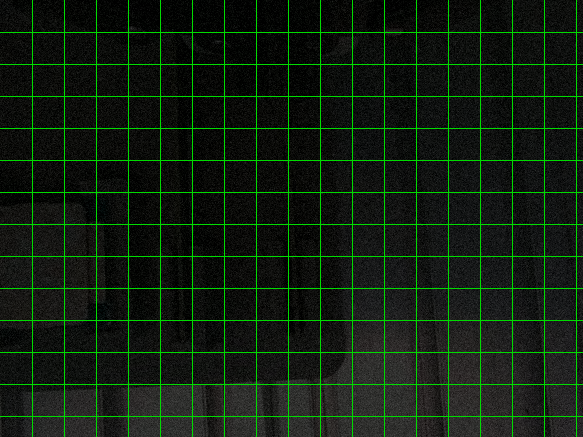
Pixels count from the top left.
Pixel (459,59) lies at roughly 19 cm from the camera.
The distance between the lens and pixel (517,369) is 18 cm.
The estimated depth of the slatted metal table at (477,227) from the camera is 18 cm.
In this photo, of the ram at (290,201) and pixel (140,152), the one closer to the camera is the ram at (290,201).
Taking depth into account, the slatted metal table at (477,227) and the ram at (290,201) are 8 cm apart.
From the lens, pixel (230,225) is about 18 cm away.
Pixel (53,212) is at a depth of 17 cm.
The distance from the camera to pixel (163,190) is 18 cm.
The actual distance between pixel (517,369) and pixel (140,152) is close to 17 cm.
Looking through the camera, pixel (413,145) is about 19 cm away.
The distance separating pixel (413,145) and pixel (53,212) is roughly 13 cm.
